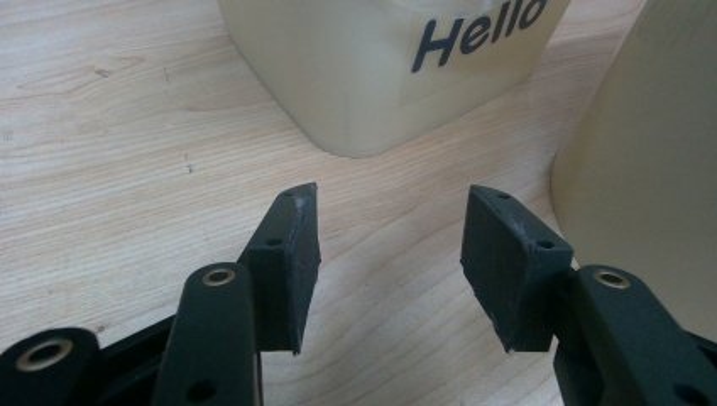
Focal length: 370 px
Find the distance between the spot at (528, 195) and the camera. In meters, please. -> 0.156
Estimate the camera's range to the spot at (558, 161). In meters, please. -> 0.156
Measure the straight-line distance from the spot at (619, 127) to the tub at (643, 170). In meters, please. -> 0.016
does the tub at (643, 170) sit further than 0.047 m away from the lens -> Yes.
Range to the spot at (225, 192) (meters)? -> 0.154
Distance, the spot at (528, 195) to the spot at (225, 192) (meters)? -> 0.128
the depth at the spot at (452, 293) (meters)? -> 0.132
Quick one: depth of the spot at (619, 127) (meters)? -> 0.116
